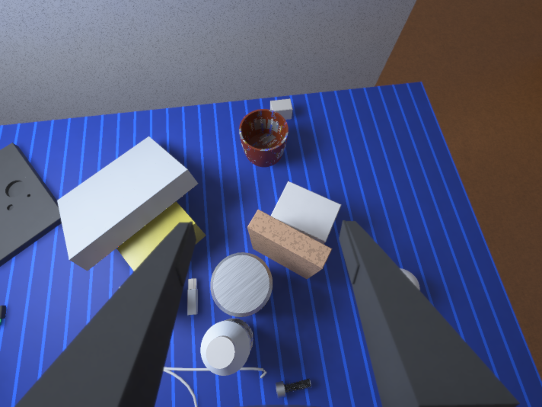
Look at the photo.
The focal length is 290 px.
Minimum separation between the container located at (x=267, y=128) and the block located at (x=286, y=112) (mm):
26 mm
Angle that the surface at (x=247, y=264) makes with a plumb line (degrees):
90 degrees
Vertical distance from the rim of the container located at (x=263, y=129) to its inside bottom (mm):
61 mm
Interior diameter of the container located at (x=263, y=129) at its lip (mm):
73 mm
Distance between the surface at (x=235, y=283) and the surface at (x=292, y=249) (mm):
79 mm
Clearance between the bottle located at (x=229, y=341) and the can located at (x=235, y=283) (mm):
7 mm
